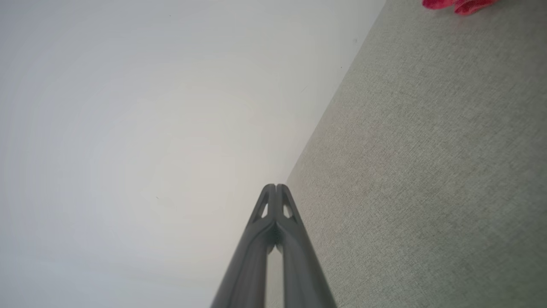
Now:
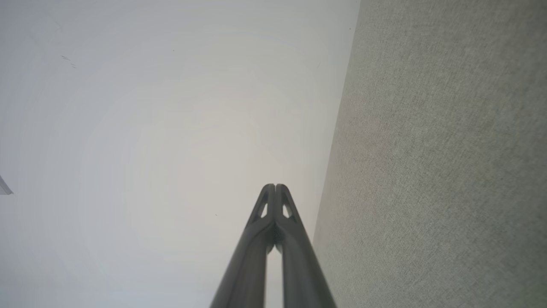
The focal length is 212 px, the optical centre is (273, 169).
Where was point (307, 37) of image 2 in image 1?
[303, 58]
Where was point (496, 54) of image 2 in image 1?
[455, 139]
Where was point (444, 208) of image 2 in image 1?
[382, 247]
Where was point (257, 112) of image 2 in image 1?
[234, 108]
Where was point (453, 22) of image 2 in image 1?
[431, 102]
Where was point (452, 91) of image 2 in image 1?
[414, 155]
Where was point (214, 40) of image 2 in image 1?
[216, 23]
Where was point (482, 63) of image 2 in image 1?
[443, 142]
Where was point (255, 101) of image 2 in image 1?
[236, 97]
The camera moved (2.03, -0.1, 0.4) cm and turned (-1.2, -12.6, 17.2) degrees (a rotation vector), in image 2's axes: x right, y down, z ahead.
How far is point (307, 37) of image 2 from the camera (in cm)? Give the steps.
In image 1: (303, 58)
Lens distortion: small
Without the rotation = (303, 58) rotated by (1.2, 12.6, -17.2) degrees = (315, 37)
Shift in x = 315 - 307 = 8 px, too small to triangulate
Depth ~ 50.9 cm
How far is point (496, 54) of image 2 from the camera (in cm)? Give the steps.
In image 1: (455, 139)
Lens distortion: too large to triangulate
Depth ~ 10.7 cm
